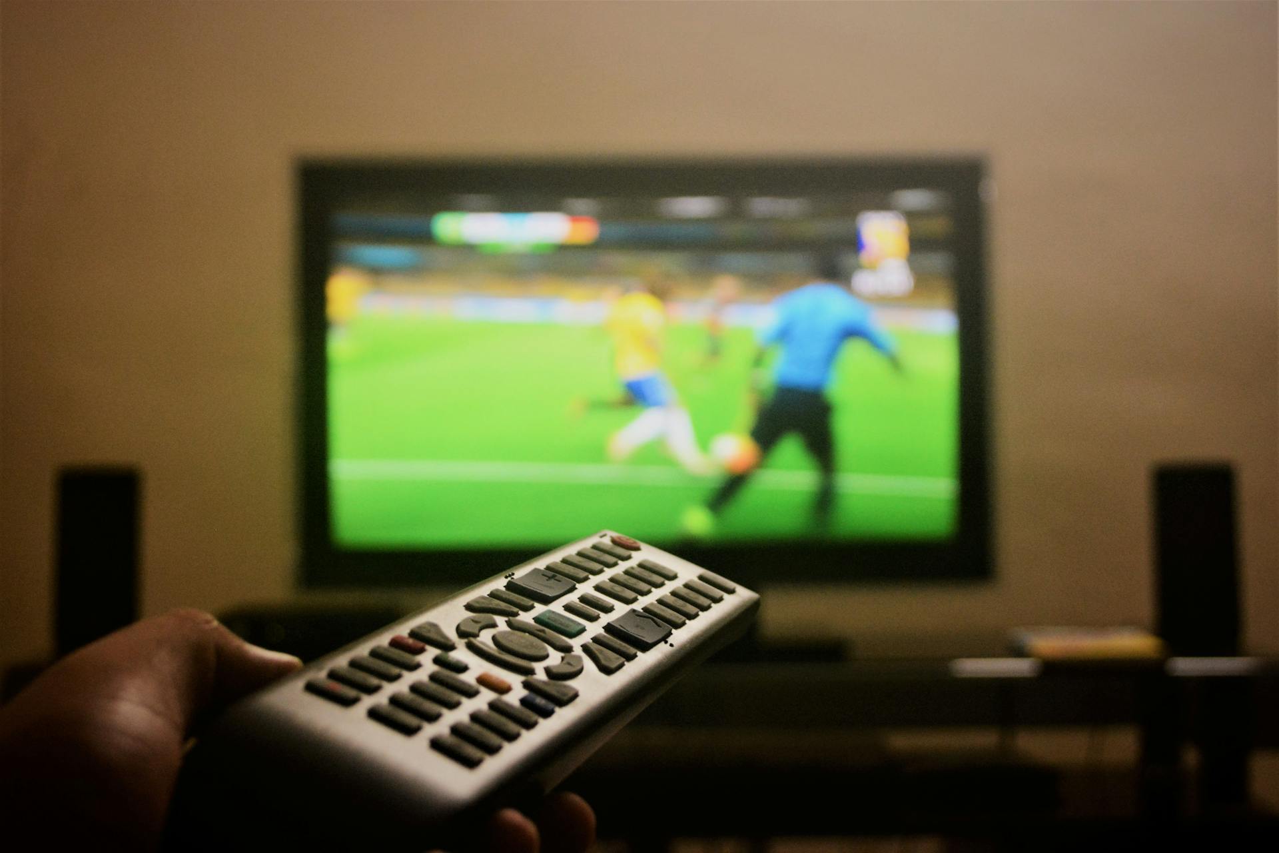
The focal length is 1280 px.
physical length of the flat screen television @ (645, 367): 3 ft
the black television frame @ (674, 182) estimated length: 4 ft
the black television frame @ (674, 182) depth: 7 ft
